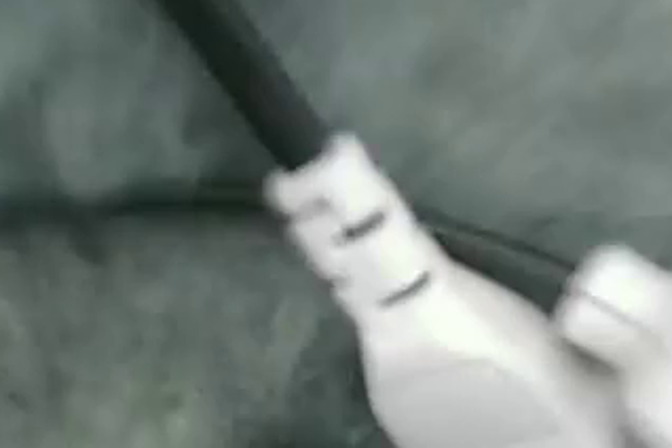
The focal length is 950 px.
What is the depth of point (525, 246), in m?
0.088
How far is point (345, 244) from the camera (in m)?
0.085
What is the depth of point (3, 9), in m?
0.079
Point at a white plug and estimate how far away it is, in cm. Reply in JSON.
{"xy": [438, 324], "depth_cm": 8.4}
